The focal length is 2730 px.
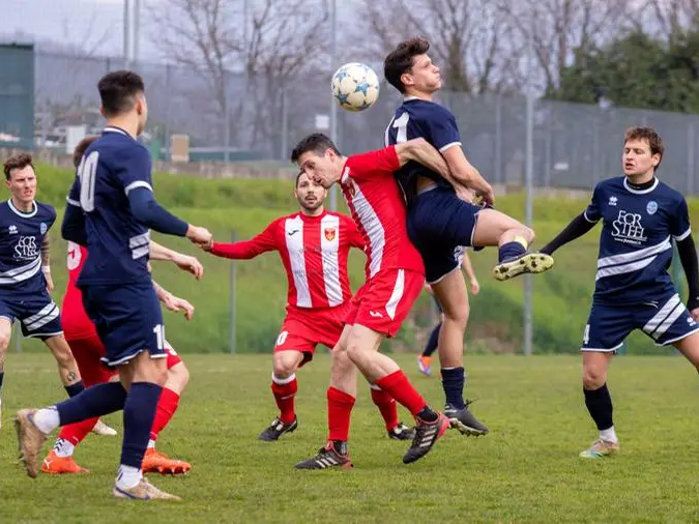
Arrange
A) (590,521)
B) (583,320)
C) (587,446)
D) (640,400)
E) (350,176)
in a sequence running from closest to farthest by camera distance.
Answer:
(590,521) → (350,176) → (587,446) → (640,400) → (583,320)

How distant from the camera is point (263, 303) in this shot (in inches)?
1847

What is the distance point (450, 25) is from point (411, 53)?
125ft

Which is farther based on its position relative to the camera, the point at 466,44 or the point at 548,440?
the point at 466,44

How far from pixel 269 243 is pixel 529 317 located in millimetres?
28827

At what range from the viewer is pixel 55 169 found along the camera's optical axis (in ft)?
155

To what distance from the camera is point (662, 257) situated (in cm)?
1725

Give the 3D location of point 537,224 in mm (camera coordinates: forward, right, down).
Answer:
(50824, 3516, -705)

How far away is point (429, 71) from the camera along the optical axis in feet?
52.0

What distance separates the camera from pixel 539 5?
54385 millimetres

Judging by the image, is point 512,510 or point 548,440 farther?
point 548,440

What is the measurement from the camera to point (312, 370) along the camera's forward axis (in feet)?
117

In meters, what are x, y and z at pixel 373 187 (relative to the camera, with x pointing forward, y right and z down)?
(15.70, 0.14, -0.43)

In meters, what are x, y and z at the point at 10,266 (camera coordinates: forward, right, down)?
(20.81, -2.58, 0.04)

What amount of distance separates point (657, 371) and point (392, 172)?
21.5 meters

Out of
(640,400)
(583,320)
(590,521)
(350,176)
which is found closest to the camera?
(590,521)

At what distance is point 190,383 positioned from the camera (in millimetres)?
29401

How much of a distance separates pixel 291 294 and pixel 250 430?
1066 millimetres

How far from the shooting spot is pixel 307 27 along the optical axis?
49.7 metres

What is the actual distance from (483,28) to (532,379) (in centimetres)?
2190

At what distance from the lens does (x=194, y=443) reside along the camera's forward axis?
1801 cm

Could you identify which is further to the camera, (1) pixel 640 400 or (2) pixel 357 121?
(2) pixel 357 121

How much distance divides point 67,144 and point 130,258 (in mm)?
35317
